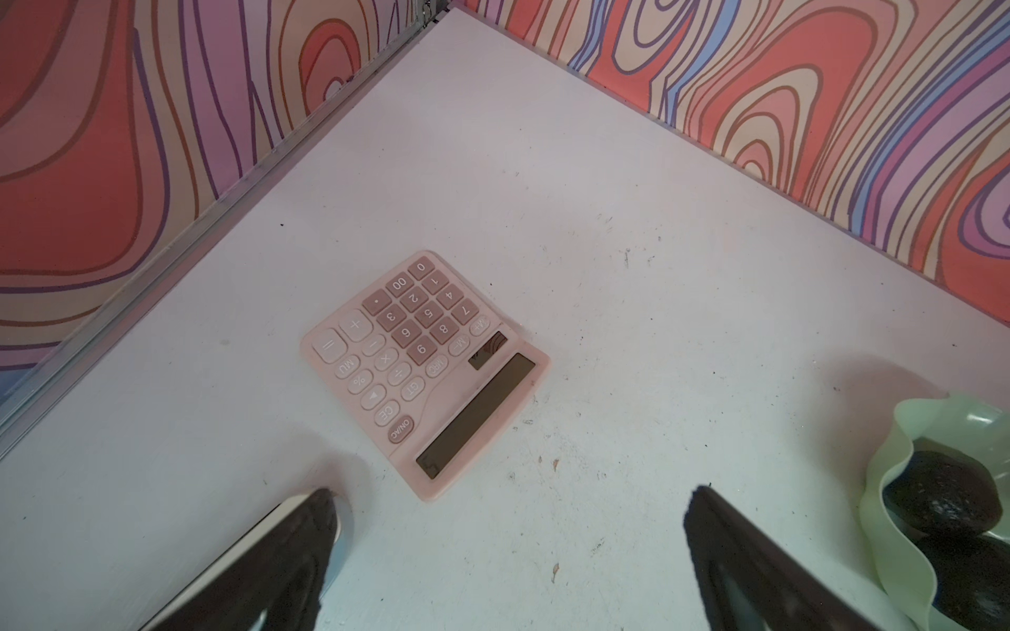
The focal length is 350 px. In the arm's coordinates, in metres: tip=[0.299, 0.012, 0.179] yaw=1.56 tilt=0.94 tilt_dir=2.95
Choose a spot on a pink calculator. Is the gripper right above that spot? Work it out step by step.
Pink calculator: at (426, 371)
Where the gripper would land: (444, 501)
Gap right in the image: about -0.020 m
Gap up in the image: about 0.077 m
Image right, in the arm's axes = (cos(yaw), sin(yaw)) = (cos(1.56), sin(1.56)) = (0.011, 1.000)
Image up, in the arm's axes = (-sin(yaw), cos(yaw)) = (-1.000, 0.011)
Move = gap right * image right + gap up * image up = -0.020 * (0.011, 1.000) + 0.077 * (-1.000, 0.011) = (-0.077, -0.019) m
Goal = tip + move = (0.299, 0.012) + (-0.077, -0.019) = (0.222, -0.007) m
Length of the move = sqrt((-0.077)^2 + (-0.019)^2) = 0.079 m
Lined up (within 0.02 m)? 0.079 >= 0.02, so no
